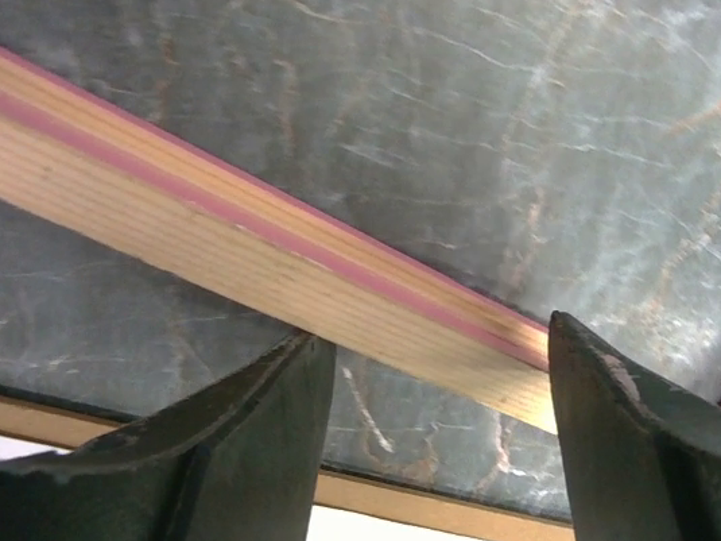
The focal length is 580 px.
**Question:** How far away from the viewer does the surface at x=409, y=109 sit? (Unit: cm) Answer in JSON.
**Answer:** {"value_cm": 13.3}

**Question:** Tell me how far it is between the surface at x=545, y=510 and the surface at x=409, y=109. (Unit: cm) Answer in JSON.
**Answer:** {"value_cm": 14.3}

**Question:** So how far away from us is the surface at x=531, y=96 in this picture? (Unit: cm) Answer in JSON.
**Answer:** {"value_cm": 13.5}

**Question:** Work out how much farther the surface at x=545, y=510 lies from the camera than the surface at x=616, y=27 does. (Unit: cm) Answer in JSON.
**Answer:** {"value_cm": 6.4}

